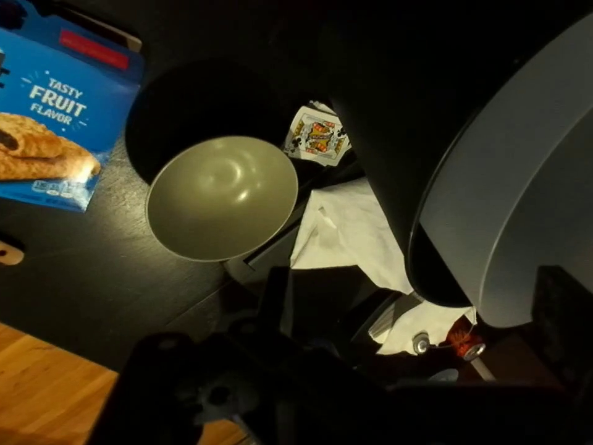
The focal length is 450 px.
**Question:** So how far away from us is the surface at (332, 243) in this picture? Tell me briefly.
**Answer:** 633 millimeters from the camera.

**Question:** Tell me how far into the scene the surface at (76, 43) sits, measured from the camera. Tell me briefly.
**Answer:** Around 373 millimeters.

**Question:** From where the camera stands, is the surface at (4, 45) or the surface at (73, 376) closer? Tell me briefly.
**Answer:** The surface at (4, 45) is the nearer one.

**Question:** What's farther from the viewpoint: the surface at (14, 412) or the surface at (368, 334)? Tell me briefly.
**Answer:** The surface at (14, 412), by depth.

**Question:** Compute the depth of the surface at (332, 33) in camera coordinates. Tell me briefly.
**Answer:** Close to 443 millimeters.

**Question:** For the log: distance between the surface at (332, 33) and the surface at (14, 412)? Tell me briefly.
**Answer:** Straight line: 1930 millimeters.

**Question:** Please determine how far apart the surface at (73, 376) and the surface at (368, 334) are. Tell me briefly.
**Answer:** It's about 1369 millimeters.

